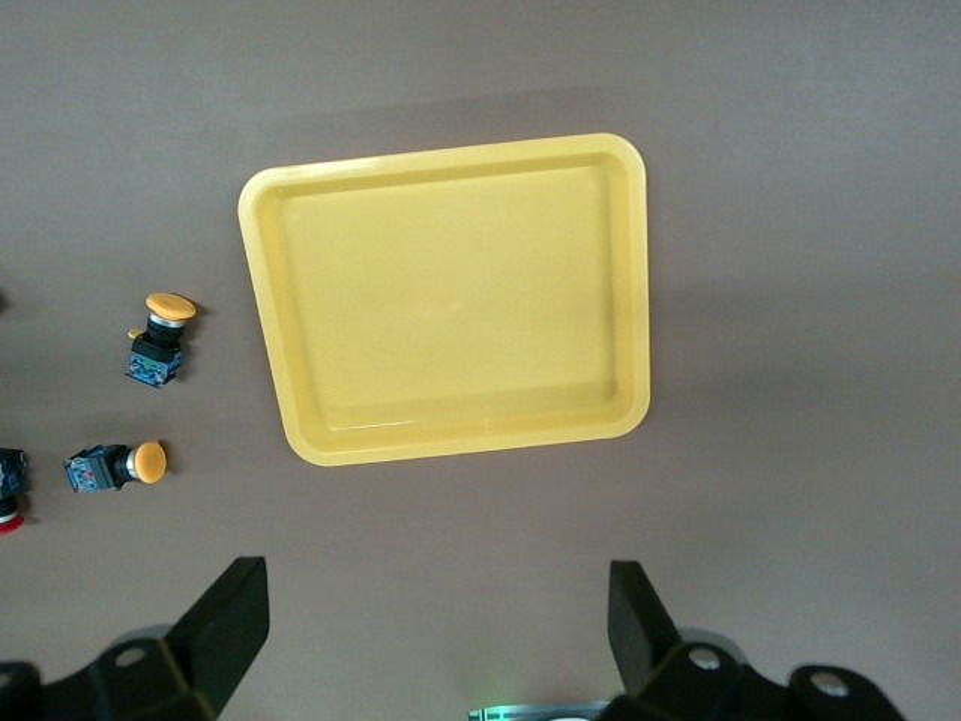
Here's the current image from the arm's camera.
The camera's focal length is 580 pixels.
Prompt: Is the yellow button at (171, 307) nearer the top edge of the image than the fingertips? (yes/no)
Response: yes

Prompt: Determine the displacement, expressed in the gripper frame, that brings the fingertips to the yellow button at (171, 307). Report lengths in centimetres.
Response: left by 25.5, then up by 6.8, then forward by 34.7

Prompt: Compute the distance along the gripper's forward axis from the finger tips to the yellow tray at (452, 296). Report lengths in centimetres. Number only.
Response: 37.0

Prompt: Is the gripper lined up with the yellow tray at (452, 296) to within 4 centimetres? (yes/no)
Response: no

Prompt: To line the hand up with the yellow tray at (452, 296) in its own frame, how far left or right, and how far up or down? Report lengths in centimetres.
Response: left by 1.4, then up by 7.7

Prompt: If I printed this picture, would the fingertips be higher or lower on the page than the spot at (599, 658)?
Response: higher

